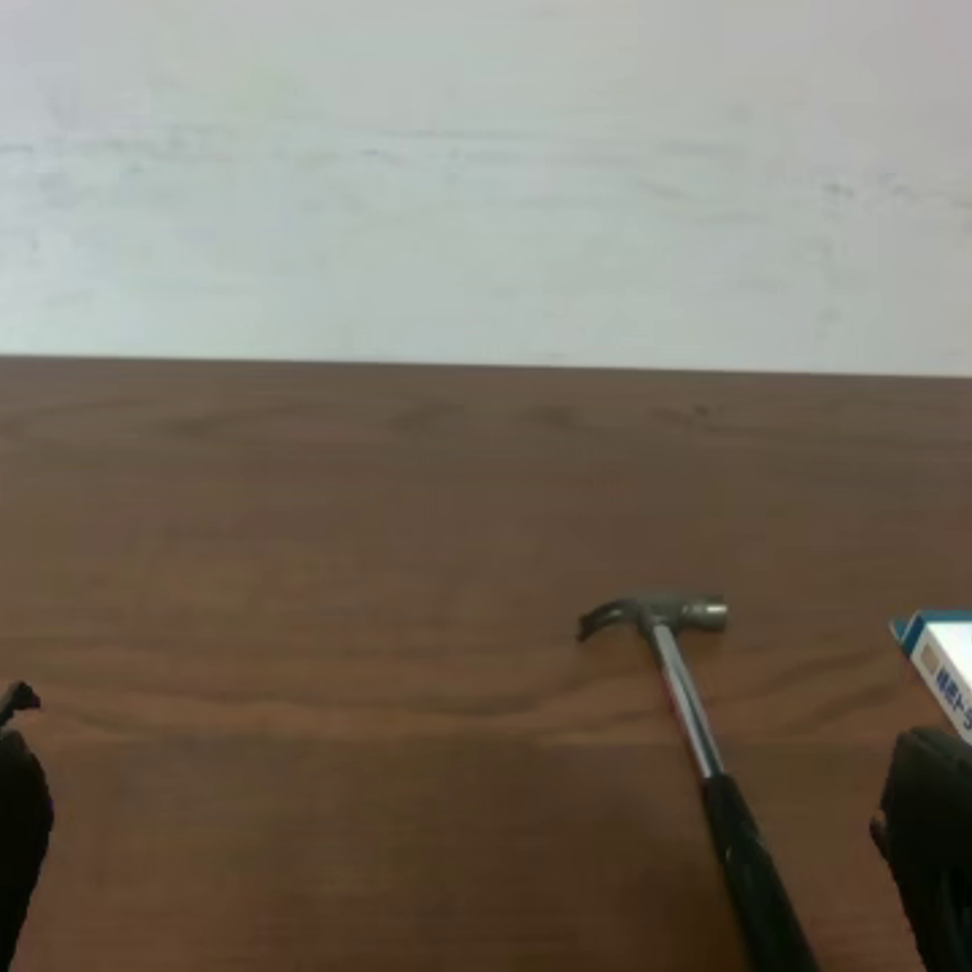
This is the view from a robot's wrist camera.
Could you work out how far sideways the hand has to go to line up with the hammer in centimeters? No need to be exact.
right: 9 cm
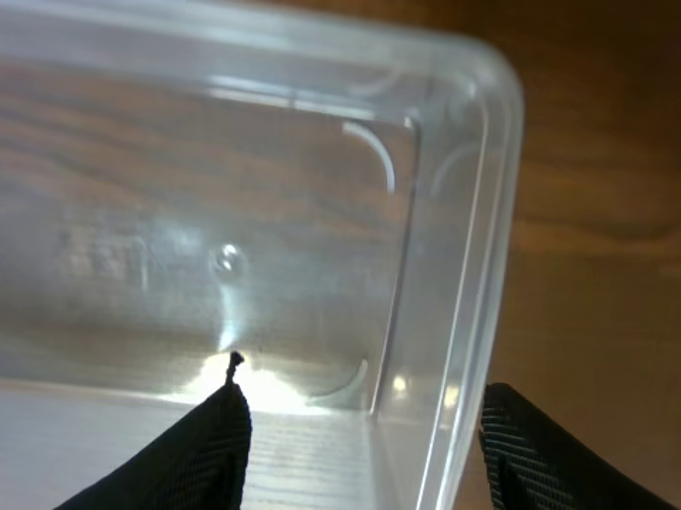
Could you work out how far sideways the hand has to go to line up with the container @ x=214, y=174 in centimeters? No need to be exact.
left: 7 cm
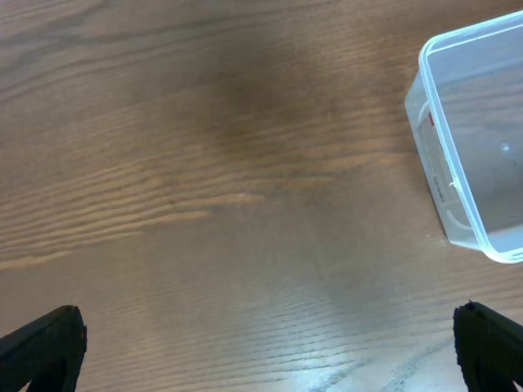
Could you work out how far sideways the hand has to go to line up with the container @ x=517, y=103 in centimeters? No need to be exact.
right: 25 cm
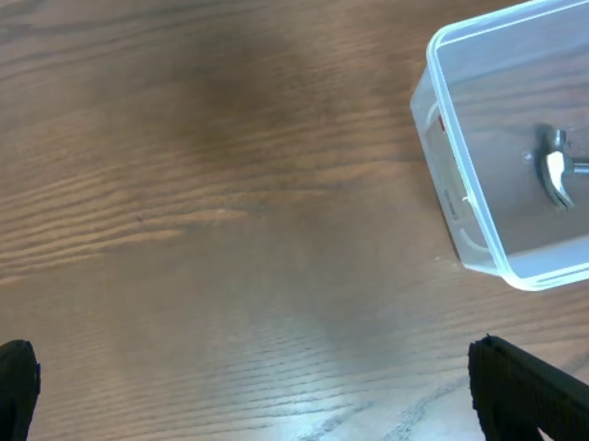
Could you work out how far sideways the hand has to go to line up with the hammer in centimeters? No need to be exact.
right: 25 cm
